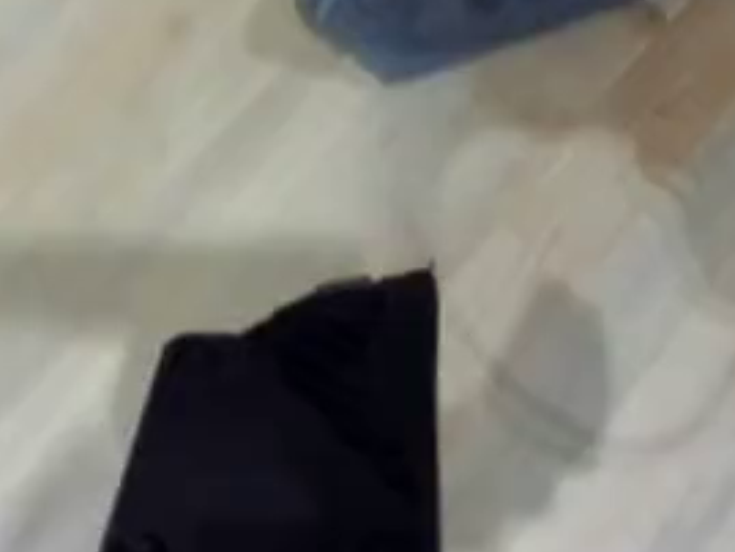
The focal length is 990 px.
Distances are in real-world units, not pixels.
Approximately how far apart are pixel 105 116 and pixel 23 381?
103mm

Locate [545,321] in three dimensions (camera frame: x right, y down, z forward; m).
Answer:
(0.075, 0.019, 0.414)

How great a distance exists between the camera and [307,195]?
15.73 inches

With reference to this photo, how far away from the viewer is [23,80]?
0.38m

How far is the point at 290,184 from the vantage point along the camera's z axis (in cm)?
39.9

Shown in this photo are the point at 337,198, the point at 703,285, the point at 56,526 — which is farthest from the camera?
the point at 703,285

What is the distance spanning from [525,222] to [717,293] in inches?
3.66

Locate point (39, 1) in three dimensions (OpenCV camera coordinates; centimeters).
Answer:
(-12.5, -10.5, 38.6)

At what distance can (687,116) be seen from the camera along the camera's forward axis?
1.419ft

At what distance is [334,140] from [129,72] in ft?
0.27

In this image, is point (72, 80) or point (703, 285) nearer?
point (72, 80)

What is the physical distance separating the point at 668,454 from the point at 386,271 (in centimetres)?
14.4

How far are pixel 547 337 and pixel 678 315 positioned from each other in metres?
0.06

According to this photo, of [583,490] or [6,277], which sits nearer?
[6,277]

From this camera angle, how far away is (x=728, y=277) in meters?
0.43

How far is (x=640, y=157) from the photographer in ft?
1.40

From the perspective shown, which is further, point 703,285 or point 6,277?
point 703,285

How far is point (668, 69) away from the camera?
1.419 ft

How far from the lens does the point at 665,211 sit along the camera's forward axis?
427 mm

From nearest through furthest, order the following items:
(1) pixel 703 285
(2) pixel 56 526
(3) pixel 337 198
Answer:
1. (2) pixel 56 526
2. (3) pixel 337 198
3. (1) pixel 703 285

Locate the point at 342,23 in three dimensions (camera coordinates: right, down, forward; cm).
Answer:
(-0.9, -9.5, 37.2)

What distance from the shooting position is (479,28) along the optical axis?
1.266 ft

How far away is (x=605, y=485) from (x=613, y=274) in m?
0.09
